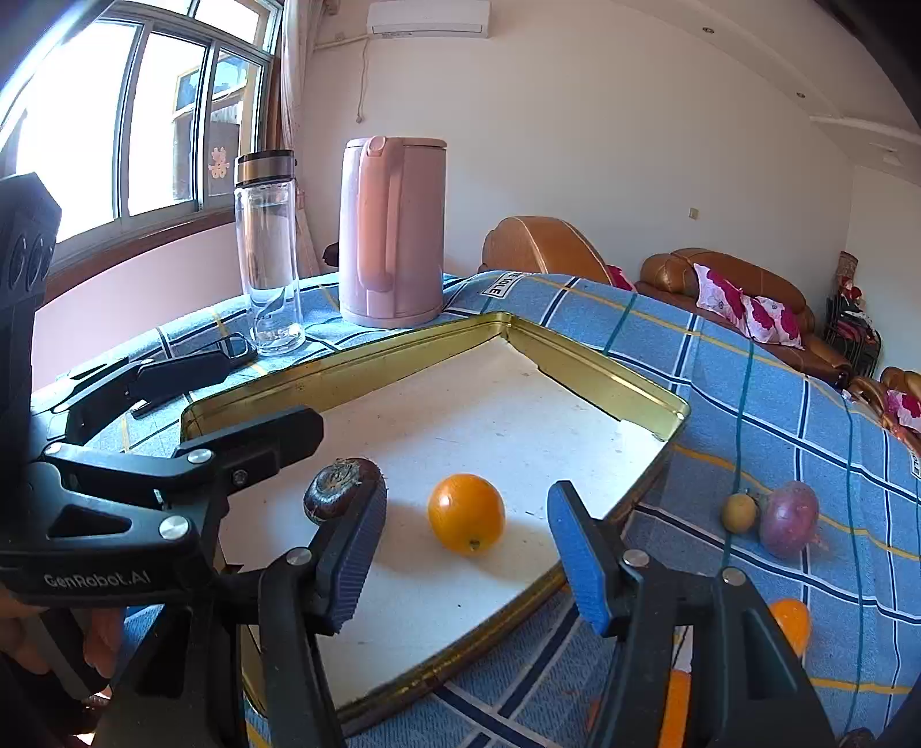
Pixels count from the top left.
In the photo, does the brown fruit located at (339, 489) lie right or left of the tray located at (604, 374)?
A) left B) right
Answer: A)
Camera-relative depth: does the orange located at (466, 512) move closer or farther to get to the tray located at (604, 374)?
A) farther B) closer
Answer: A)
Does the orange located at (466, 512) span less than 0.06 meters in width?
A) No B) Yes
Answer: B)
in the photo, does the brown fruit located at (339, 489) have to go down or up to get to the tray located at (604, 374)?
A) up B) down
Answer: A)
In the image, is the orange located at (466, 512) up or down from the tray located at (604, 374)?
A) down B) up
Answer: A)
